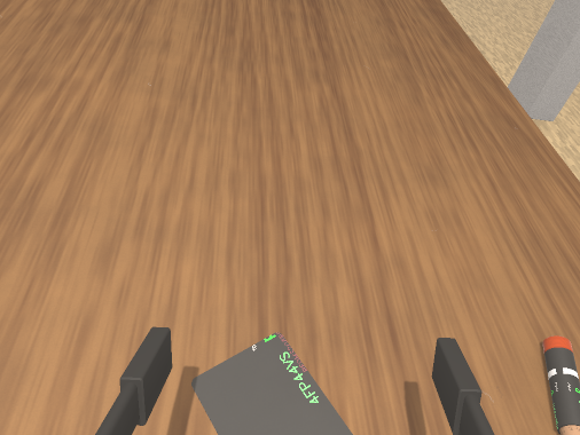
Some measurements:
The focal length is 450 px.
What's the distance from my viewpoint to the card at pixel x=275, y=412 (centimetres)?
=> Approx. 22.8 cm
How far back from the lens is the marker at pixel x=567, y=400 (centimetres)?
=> Approx. 24.1 cm
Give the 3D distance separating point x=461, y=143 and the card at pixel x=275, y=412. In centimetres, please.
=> Approx. 31.2 cm
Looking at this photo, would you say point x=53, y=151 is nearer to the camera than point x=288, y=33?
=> Yes
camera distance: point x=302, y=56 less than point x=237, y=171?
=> No
